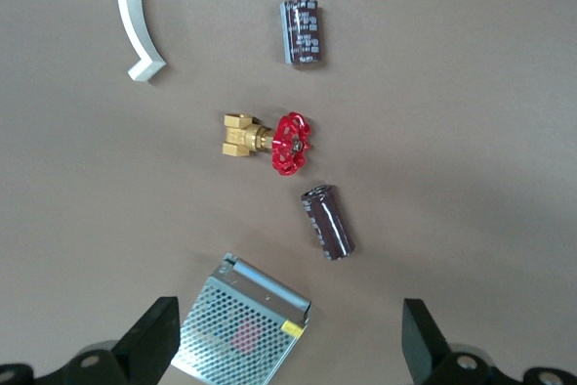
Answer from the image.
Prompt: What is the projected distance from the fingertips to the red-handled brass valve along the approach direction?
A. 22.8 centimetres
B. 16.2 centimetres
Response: B. 16.2 centimetres

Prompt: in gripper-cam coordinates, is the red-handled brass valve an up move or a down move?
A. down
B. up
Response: B. up

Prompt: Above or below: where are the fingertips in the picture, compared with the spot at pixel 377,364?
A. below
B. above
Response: B. above

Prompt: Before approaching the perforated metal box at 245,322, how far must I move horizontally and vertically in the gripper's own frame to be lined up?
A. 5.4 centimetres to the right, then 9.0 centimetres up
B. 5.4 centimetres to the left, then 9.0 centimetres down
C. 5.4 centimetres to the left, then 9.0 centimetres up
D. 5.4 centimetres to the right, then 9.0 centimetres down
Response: B. 5.4 centimetres to the left, then 9.0 centimetres down

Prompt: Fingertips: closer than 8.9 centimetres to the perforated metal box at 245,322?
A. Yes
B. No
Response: B. No

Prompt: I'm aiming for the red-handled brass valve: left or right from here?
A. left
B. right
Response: A. left

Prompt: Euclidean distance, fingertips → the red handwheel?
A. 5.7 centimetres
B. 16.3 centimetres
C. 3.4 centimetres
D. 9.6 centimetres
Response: B. 16.3 centimetres

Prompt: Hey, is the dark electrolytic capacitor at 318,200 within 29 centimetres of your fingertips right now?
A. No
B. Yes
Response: B. Yes

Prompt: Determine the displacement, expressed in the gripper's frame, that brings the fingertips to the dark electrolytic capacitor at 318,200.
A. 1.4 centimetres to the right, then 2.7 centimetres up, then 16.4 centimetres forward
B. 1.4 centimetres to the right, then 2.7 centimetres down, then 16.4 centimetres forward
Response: A. 1.4 centimetres to the right, then 2.7 centimetres up, then 16.4 centimetres forward

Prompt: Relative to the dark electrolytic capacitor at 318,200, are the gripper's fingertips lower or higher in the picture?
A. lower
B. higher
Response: A. lower

